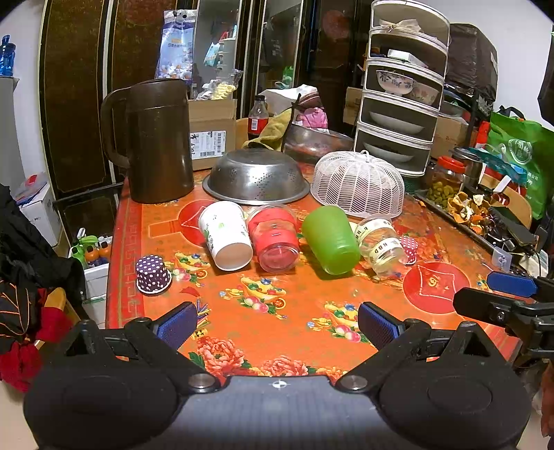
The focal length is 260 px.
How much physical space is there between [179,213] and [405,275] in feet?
1.37

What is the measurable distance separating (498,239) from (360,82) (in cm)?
118.4

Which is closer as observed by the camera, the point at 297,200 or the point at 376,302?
the point at 376,302

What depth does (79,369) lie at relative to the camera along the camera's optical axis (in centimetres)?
5.0

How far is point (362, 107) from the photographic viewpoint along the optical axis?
62.8 centimetres

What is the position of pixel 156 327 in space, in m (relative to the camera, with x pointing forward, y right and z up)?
(0.097, -0.051, -0.035)

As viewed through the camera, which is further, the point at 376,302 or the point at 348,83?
the point at 348,83

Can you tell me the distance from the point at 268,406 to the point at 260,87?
127.2 cm

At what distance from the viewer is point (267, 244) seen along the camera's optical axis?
1.059 feet

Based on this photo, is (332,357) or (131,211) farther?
(131,211)

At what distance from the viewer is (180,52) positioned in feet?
2.46

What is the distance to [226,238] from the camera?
1.044ft

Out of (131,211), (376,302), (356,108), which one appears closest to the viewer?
(376,302)

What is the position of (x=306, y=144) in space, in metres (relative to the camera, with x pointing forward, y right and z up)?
(0.744, 0.092, 0.307)

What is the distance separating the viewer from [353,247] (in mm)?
330

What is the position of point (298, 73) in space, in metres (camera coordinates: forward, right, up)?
(1.081, 0.113, 0.861)

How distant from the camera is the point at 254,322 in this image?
0.28m

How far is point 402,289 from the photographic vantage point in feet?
1.13

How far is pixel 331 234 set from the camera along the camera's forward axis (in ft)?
1.11

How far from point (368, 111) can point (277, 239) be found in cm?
54.2

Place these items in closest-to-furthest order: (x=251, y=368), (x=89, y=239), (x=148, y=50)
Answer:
(x=251, y=368)
(x=148, y=50)
(x=89, y=239)

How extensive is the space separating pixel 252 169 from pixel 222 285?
0.29 metres

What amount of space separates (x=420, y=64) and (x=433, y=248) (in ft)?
1.57
